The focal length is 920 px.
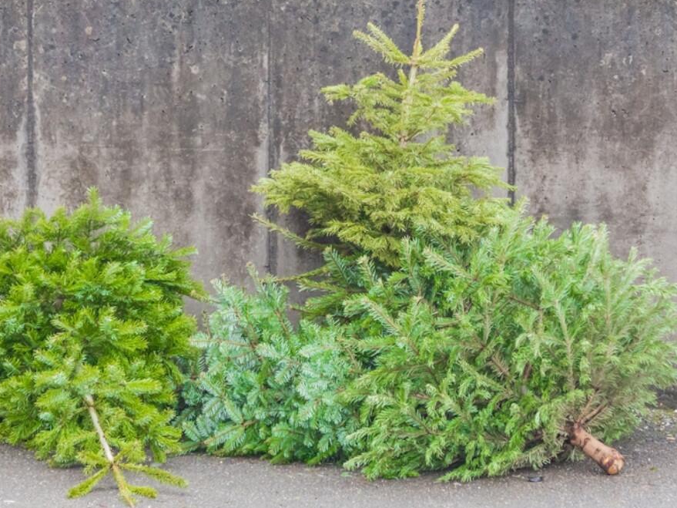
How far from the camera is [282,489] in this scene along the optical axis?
424 centimetres

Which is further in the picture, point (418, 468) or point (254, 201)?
point (254, 201)

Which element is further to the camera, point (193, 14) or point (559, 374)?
point (193, 14)

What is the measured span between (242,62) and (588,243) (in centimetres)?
234

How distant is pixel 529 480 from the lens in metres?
4.33

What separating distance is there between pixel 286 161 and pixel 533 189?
1.50 meters

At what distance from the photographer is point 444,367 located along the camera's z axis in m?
4.38

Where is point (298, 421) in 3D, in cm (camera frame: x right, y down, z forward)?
(-20, 82, 454)

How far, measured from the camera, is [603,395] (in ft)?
14.5

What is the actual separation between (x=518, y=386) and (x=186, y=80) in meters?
2.72

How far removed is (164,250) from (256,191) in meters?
0.60

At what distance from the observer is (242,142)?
5.58 m

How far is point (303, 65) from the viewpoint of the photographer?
18.2 ft

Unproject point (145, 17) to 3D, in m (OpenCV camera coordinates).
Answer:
(-1.16, -1.42, 5.56)

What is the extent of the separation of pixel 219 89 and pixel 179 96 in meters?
0.25

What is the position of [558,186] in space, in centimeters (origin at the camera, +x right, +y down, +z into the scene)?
(133, -41, 557)

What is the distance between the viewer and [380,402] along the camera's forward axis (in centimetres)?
424

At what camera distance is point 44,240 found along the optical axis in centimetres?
489

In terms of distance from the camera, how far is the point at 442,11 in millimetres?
5541

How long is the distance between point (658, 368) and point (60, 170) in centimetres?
359

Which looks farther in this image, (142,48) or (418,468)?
(142,48)
